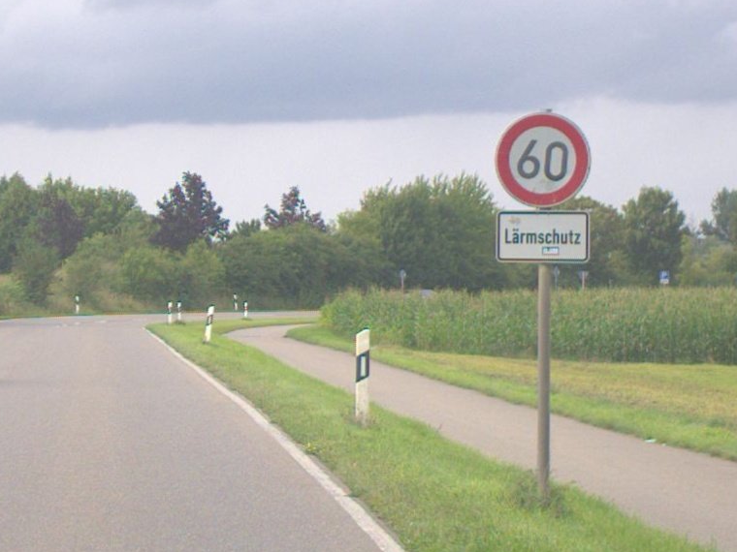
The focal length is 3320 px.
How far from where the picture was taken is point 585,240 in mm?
21009

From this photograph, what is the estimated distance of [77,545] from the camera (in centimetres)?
1753

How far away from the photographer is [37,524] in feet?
62.4

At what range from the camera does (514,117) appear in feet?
68.5

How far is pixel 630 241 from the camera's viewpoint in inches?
824

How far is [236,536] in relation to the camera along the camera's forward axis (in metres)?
18.3

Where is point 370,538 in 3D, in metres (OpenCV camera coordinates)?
(0.01, 1.44, 18.31)

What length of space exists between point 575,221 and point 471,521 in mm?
2899

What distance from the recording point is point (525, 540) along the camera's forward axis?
17254 mm

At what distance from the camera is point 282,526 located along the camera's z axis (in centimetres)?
1906

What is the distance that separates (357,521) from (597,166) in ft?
9.79

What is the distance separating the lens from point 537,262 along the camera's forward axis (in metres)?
21.1

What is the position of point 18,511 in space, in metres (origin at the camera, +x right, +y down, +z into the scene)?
(-2.10, 1.41, 19.91)

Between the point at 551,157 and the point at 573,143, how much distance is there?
0.52ft

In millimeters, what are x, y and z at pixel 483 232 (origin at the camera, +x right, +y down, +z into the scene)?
(726, -269, 21087)
